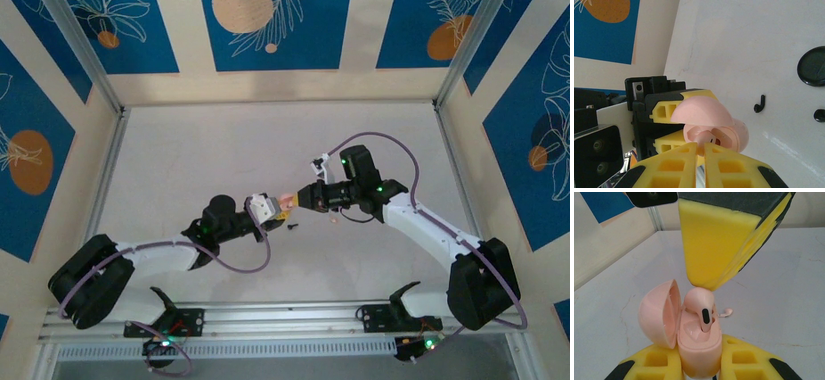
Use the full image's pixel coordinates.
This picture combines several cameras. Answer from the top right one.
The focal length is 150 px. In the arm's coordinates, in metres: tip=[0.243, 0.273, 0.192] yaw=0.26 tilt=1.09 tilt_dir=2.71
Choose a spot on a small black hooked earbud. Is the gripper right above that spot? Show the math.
Small black hooked earbud: pixel (758, 107)
Going straight down, the gripper lands at: (819, 131)
Offset right in the image ≈ -0.081 m
Offset up in the image ≈ 0.033 m
Image right, in the arm's axes = (cos(yaw), sin(yaw)) = (cos(0.26), sin(0.26)) = (0.966, 0.257)
Image up, in the arm's axes = (-sin(yaw), cos(yaw)) = (-0.257, 0.966)
Move = offset right × image right + offset up × image up = -0.081 × (0.966, 0.257) + 0.033 × (-0.257, 0.966) = (-0.087, 0.011) m
Goal = tip + move = (0.243, 0.273) + (-0.087, 0.011) = (0.156, 0.284) m
Length of the move = √((-0.087)² + 0.011²) = 0.088 m
Lined up (within 0.02 m)? 0.088 ≥ 0.02, so no
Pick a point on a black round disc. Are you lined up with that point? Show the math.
Black round disc: pixel (813, 66)
Going straight down, the gripper lands at: (819, 131)
Offset right in the image ≈ 0.007 m, after correcting for the viewing angle (in raw pixels, the point is left of the landing spot)
Offset up in the image ≈ 0.079 m
Image right, in the arm's axes = (cos(yaw), sin(yaw)) = (cos(0.26), sin(0.26)) = (0.966, 0.257)
Image up, in the arm's axes = (-sin(yaw), cos(yaw)) = (-0.257, 0.966)
Move = offset right × image right + offset up × image up = 0.007 × (0.966, 0.257) + 0.079 × (-0.257, 0.966) = (-0.014, 0.078) m
Goal = tip + move = (0.243, 0.273) + (-0.014, 0.078) = (0.229, 0.351) m
Length of the move = √((-0.014)² + 0.078²) = 0.079 m
Lined up (within 0.02 m)? 0.079 ≥ 0.02, so no
